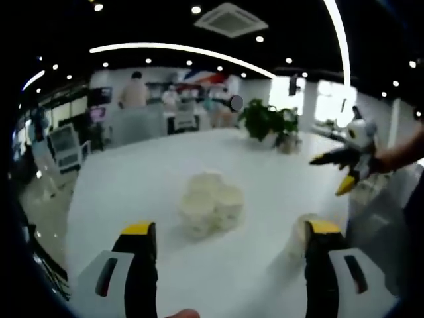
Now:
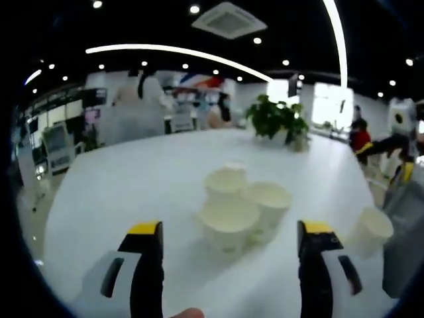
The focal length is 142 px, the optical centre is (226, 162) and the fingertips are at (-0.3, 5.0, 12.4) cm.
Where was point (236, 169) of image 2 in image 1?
[213, 174]
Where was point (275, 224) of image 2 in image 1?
[234, 216]
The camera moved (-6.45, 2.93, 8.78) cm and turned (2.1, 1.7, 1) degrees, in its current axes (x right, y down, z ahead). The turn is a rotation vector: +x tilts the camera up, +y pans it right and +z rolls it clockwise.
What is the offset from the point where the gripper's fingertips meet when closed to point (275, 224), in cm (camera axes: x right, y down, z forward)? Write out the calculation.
Match in image 1: (234, 216)
Lens distortion: too large to triangulate
Depth by eye ~ 18.8 cm
Right of the camera ~ 7.3 cm
Down from the camera ~ 9.1 cm
Offset = (right, down, depth) - fingertips = (7.3, 9.1, 18.8) - (-0.3, 5.0, 12.4) = (7.6, 4.1, 6.4) cm
Between the fingers? no
